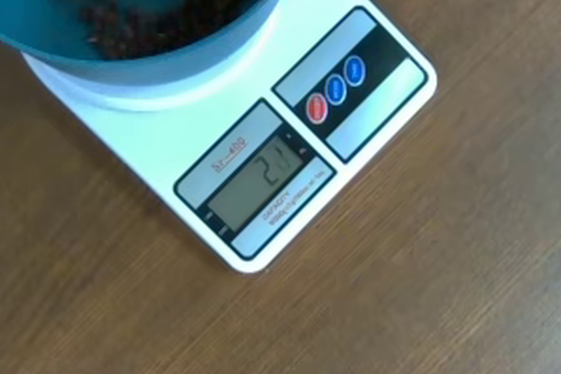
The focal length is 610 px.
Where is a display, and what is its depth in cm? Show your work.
Location: (273, 166)
Edge pixels: (220, 218), (289, 149)
Apparent span = sqrt((289 - 220)**2 + (218 - 149)**2) = 98 px
Physical span ~ 5.1 cm
Distance from the camera = focal length * physical span / apparent span = 610 * 5.1 / 98 = 31.7 cm
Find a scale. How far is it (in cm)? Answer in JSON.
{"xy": [247, 138], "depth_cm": 31.7}
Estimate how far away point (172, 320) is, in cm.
32.7
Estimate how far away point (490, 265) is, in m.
0.334
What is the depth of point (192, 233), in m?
0.332
